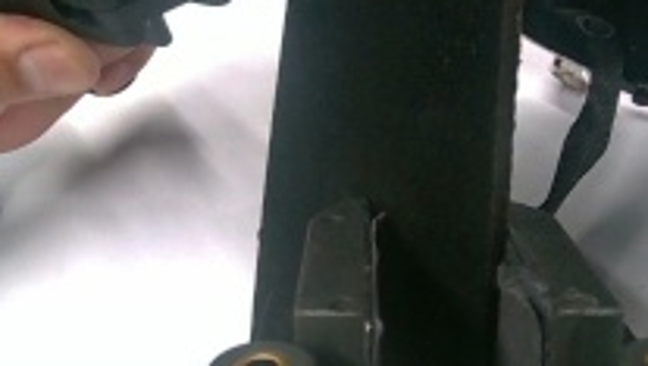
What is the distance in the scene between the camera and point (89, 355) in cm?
20.9

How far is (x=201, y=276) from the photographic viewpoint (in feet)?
0.686

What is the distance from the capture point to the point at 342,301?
0.236 feet

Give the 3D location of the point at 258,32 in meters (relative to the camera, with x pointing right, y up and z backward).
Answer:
(-0.027, 0.062, -0.290)

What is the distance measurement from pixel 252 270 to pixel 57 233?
0.097m

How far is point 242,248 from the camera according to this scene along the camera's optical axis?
209 millimetres

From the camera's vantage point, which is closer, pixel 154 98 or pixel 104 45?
pixel 104 45

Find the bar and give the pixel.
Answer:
(408, 76)

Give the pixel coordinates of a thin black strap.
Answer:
(593, 123)

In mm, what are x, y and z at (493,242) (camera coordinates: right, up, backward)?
(20, -7, -79)

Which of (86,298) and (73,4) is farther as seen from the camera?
(86,298)

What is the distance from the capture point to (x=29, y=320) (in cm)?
23.2

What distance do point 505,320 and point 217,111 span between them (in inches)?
8.01

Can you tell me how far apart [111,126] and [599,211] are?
20.6 cm

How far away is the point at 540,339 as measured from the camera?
0.067 m

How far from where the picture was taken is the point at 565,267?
0.241 ft

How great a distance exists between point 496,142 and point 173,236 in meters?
0.169

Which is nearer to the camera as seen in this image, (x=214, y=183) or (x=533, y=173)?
(x=533, y=173)

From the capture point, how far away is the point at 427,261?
0.088 meters
